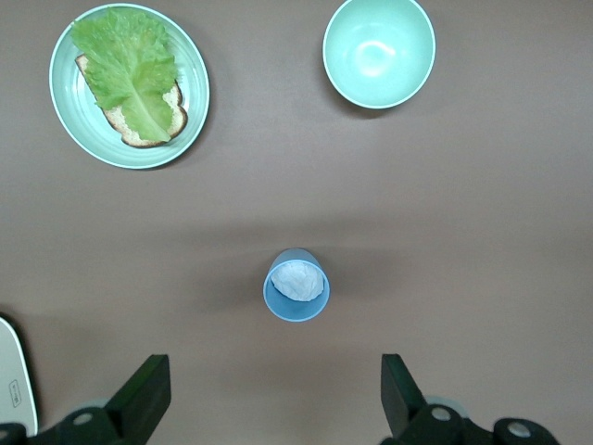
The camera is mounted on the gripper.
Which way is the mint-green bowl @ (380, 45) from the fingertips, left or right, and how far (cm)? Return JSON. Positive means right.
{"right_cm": 11.6}
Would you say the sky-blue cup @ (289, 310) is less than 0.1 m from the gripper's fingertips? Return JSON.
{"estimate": false}
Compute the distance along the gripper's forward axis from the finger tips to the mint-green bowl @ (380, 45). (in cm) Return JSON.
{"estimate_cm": 32.9}
